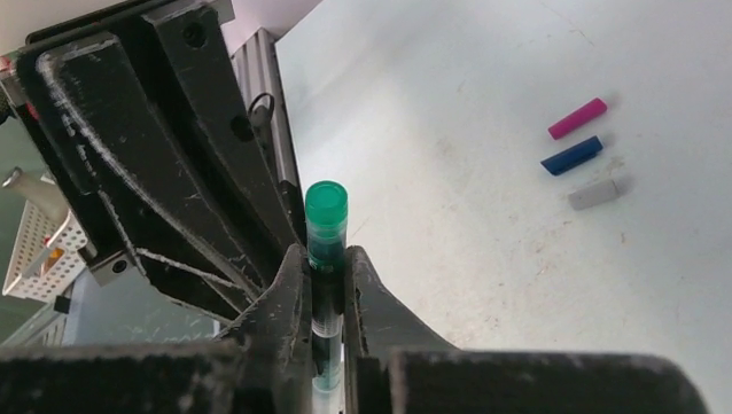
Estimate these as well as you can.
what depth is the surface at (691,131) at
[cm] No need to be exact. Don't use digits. Thirty-three centimetres.
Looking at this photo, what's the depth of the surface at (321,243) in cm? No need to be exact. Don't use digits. Twelve centimetres.
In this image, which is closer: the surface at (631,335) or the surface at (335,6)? The surface at (631,335).
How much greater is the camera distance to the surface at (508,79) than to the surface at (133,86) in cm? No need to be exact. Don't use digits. Thirty centimetres.
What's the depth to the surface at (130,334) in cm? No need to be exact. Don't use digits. Sixty-five centimetres.
